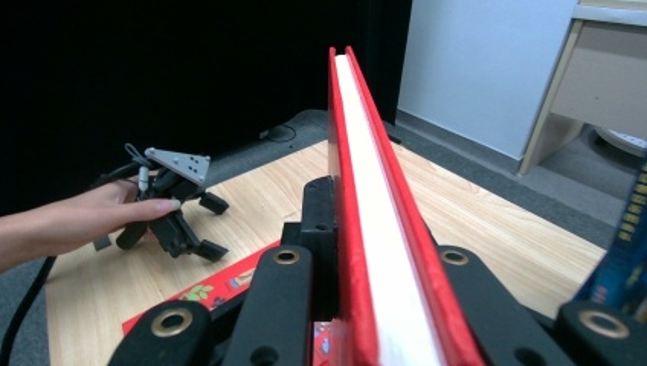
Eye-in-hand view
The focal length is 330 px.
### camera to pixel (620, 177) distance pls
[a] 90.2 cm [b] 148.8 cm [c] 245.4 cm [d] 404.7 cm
[b]

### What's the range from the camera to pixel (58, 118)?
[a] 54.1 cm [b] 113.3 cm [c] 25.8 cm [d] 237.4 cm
[b]

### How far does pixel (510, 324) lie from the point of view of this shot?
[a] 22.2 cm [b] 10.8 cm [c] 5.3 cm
[c]

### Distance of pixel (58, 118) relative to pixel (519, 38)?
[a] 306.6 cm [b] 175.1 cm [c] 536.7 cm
[b]

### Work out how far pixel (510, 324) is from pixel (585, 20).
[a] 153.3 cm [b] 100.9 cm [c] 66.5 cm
[a]

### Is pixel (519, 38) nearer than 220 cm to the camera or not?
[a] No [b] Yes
[b]

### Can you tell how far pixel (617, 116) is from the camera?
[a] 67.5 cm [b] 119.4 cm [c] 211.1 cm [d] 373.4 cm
[b]

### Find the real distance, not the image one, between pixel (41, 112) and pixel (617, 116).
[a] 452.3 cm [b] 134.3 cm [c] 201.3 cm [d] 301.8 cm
[c]

